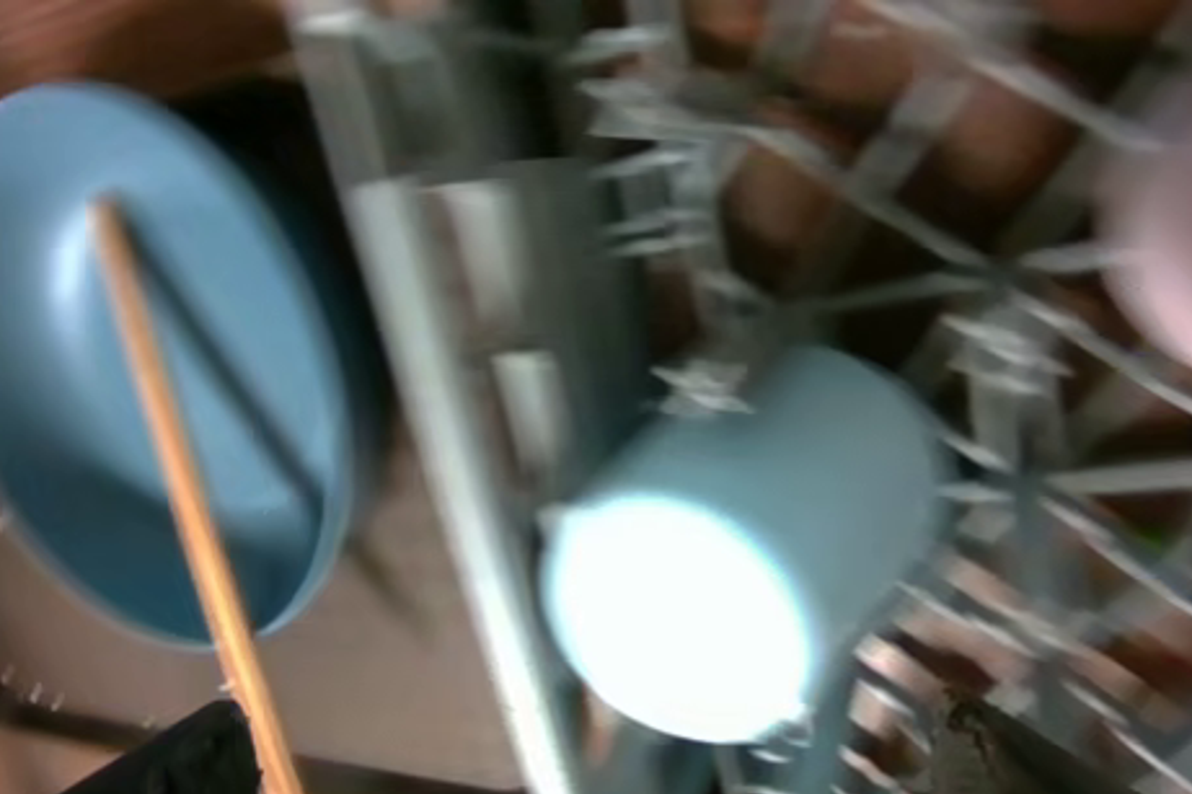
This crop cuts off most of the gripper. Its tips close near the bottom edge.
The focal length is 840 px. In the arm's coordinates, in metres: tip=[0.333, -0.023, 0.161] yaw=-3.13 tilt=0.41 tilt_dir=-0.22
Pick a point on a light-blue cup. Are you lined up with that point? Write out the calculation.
Light-blue cup: at (740, 541)
Spot straight below the gripper: (716, 550)
Gap right in the image ≈ 0.004 m
Gap up in the image ≈ 0.003 m
Image right, in the arm's axes = (cos(yaw), sin(yaw)) = (cos(-3.13), sin(-3.13)) = (-1.000, -0.012)
Image up, in the arm's axes = (-sin(yaw), cos(yaw)) = (0.012, -1.000)
Move = gap right × image right + gap up × image up = 0.004 × (-1.000, -0.012) + 0.003 × (0.012, -1.000) = (-0.004, -0.003) m
Goal = tip + move = (0.333, -0.023) + (-0.004, -0.003) = (0.329, -0.026) m
Distance to move = √((-0.004)² + (-0.003)²) = 0.005 m
Lined up (within 0.02 m)? 0.005 < 0.02, so yes
